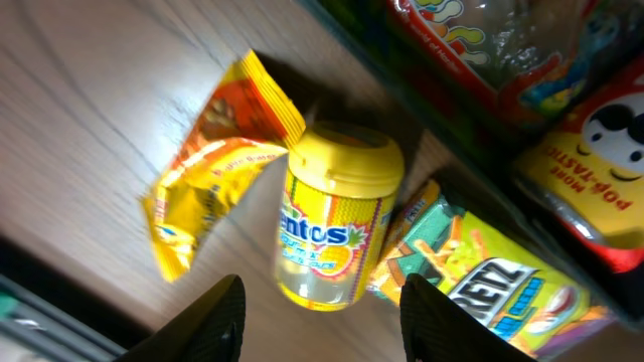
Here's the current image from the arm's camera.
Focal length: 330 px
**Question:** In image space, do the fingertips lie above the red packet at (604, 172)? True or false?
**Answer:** False.

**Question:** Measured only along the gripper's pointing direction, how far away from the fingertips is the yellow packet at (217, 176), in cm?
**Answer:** 8.1

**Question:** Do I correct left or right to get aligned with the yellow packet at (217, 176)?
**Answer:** left

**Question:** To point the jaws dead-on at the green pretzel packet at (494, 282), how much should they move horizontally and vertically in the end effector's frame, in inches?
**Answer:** right 4.0; down 2.4

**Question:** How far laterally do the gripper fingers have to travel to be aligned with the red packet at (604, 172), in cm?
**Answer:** right 11.8

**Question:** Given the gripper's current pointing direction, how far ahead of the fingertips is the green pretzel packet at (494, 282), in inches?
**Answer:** 2.9

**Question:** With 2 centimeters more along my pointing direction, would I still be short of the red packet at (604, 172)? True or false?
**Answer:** True.

